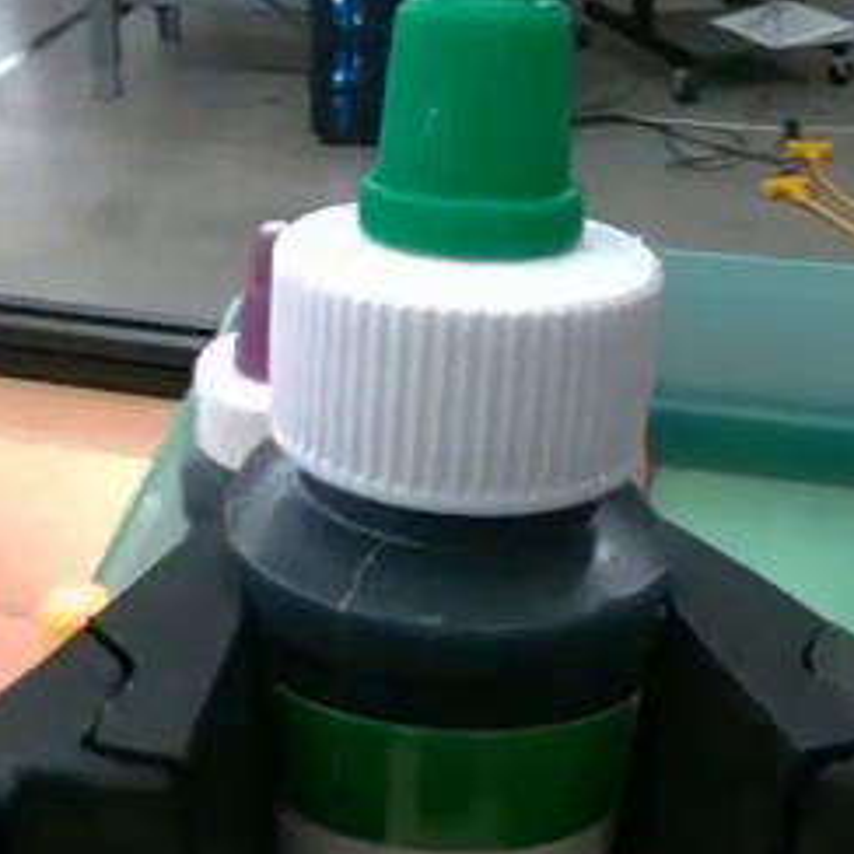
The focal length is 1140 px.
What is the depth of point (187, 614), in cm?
7.6
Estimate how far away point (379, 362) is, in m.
0.073
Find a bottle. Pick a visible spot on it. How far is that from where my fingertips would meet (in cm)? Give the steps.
Where the fingertips would meet: at (434, 532), depth ≈ 10.9 cm
Bottle: at (442, 523), depth ≈ 7.7 cm
Ahead = object depth - fingertip depth = 7.7 - 10.9 = -3.2 cm
Right of the fingertips ≈ -0.2 cm
Down from the fingertips ≈ -0.6 cm
Distance = √(ahead² + right² + down²) = √((-3.2)² + (-0.2)² + (-0.6)²) = 3.3 cm
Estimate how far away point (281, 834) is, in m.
0.084
